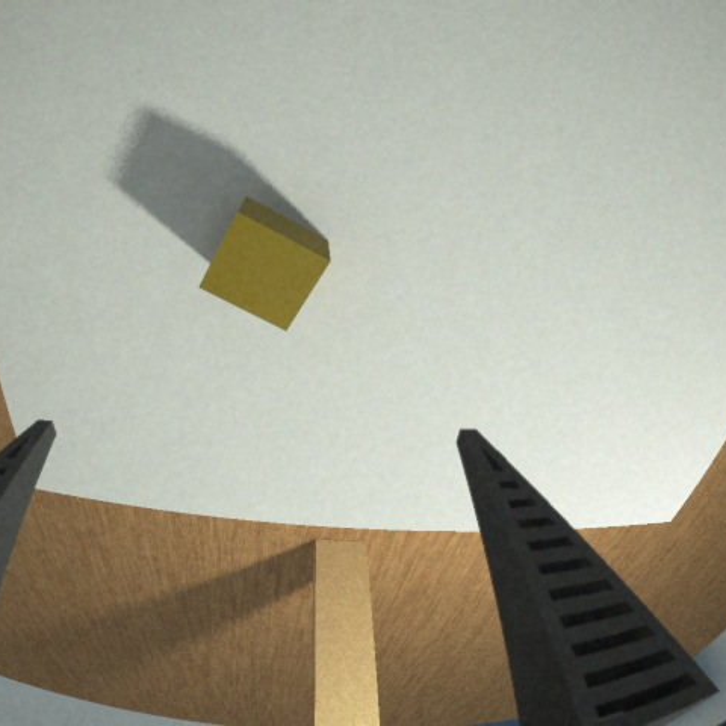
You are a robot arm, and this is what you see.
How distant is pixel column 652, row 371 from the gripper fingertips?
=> 35cm.
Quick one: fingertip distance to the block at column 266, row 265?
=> 14cm.
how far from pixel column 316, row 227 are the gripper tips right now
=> 18cm.
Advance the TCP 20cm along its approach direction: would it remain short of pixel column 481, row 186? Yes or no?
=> No.
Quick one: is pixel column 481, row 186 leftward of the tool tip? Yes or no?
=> No.
